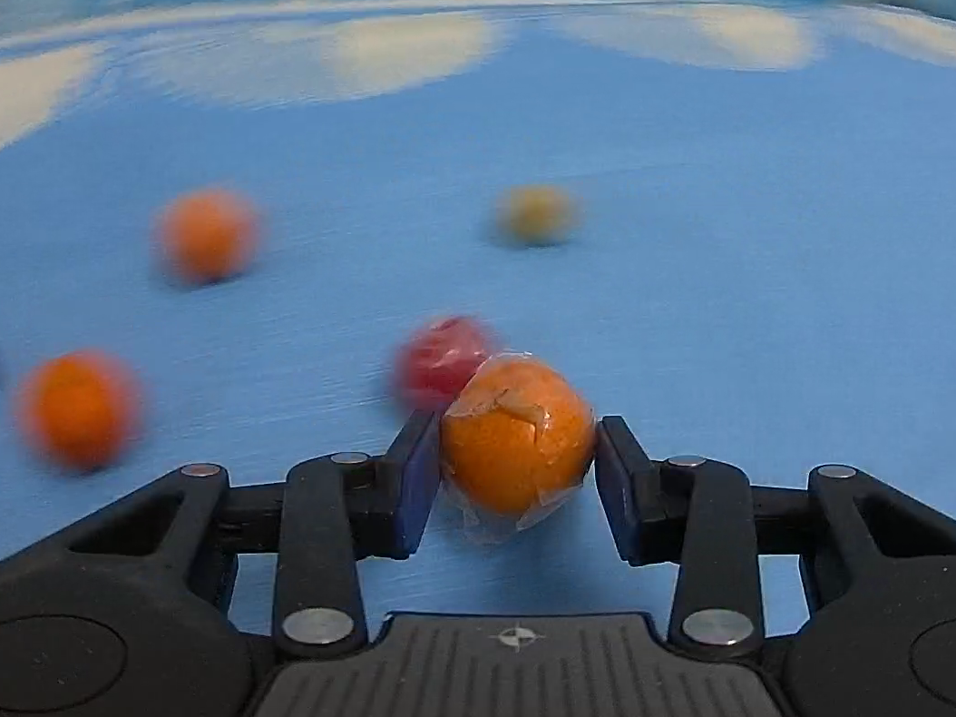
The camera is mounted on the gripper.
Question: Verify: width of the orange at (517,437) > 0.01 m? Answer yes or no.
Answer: yes

